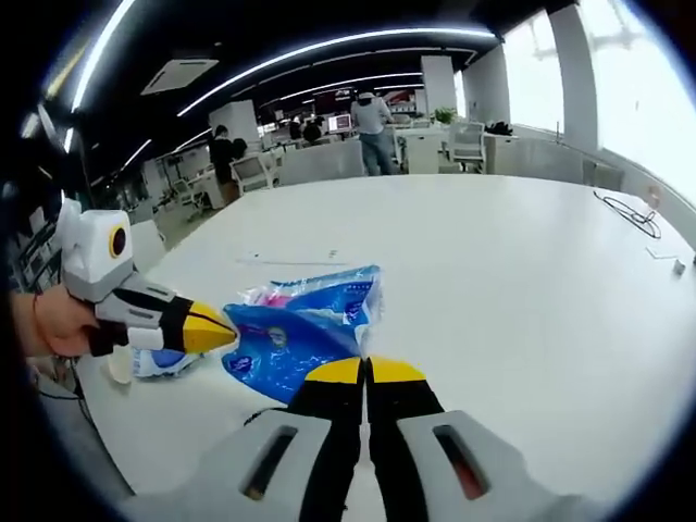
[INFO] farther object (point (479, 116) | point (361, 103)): point (479, 116)
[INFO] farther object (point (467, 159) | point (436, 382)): point (467, 159)
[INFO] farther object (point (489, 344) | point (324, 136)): point (324, 136)
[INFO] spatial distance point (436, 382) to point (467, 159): 3.0 metres
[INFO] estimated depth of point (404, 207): 0.6 metres
